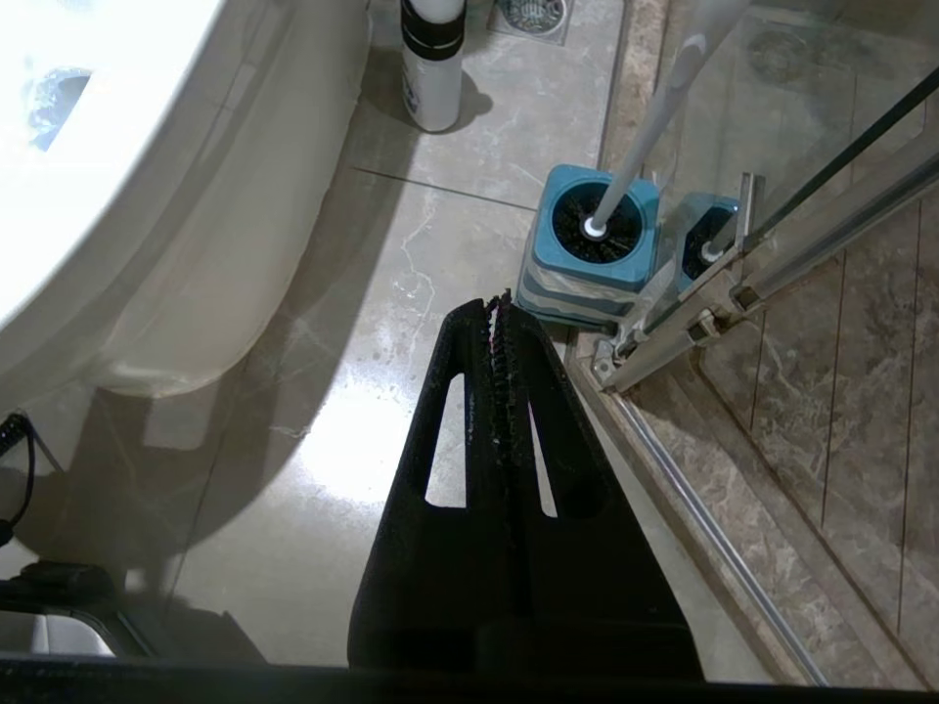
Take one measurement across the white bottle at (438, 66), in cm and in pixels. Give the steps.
Real span ≈ 5.9 cm
Opposite edges: (402, 66), (461, 66)
Apparent span = 461 - 402 = 59 px
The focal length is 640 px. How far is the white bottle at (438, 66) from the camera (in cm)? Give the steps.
Depth = focal length · real span / apparent span = 640 · 5.9 / 59 = 64.0 cm
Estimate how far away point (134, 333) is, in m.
0.403
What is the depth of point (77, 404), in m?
0.659
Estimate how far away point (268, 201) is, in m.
0.568
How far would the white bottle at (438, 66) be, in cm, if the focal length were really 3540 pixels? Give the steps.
Depth = focal length · real span / apparent span = 3540 · 5.9 / 59 = 354.0 cm
